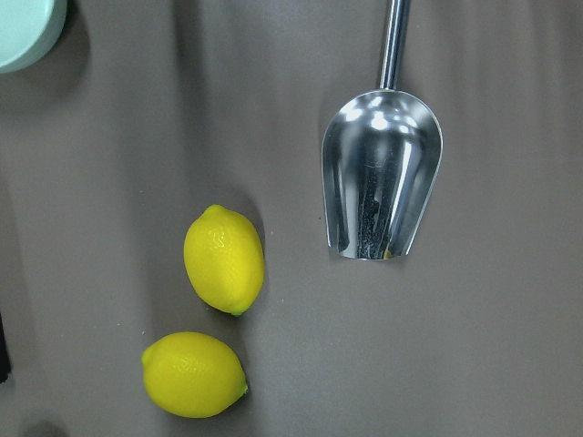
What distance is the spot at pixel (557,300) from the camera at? 38.6 cm
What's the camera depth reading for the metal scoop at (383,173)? 35.0 cm
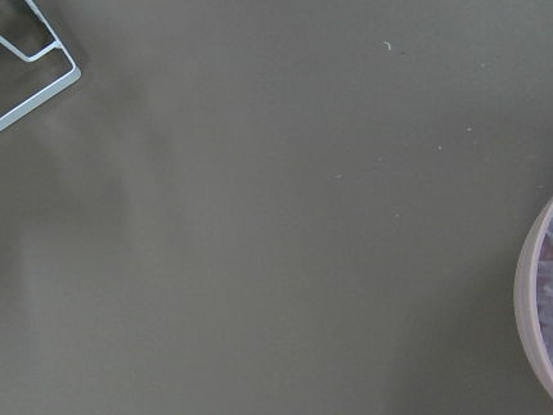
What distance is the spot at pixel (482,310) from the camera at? 41.8 cm
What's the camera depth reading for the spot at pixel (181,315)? 41.1 cm
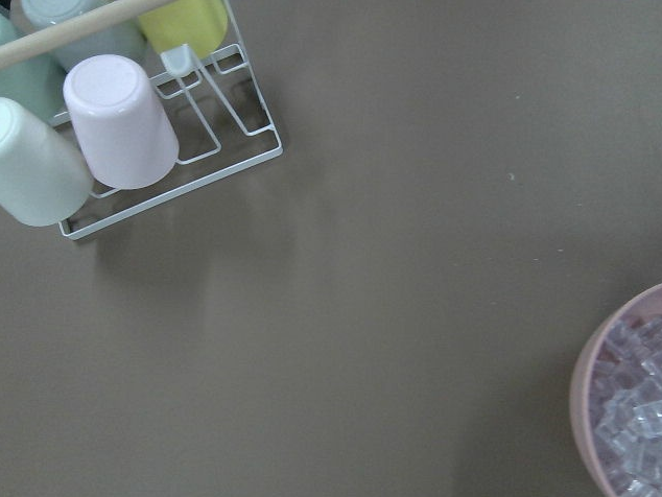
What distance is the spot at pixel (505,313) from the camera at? 44.4 cm
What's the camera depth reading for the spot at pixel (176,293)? 45.9 cm
